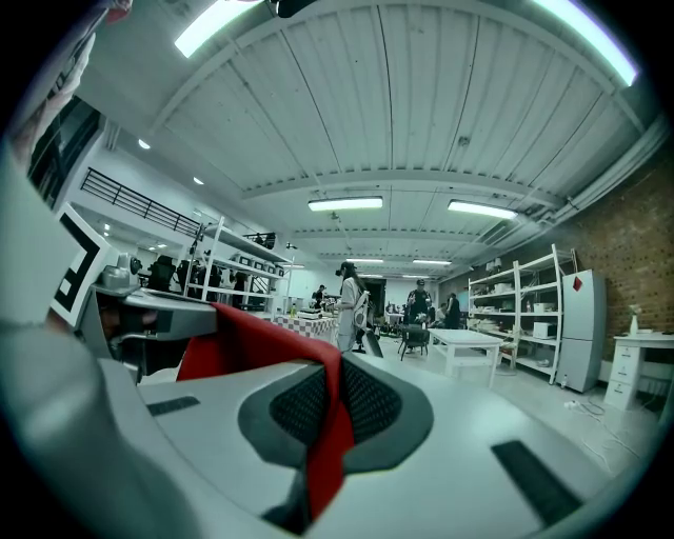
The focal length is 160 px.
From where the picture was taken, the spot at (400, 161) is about 6 ft away.
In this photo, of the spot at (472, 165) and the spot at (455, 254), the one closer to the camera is the spot at (472, 165).
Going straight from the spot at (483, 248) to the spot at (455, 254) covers 3 ft.
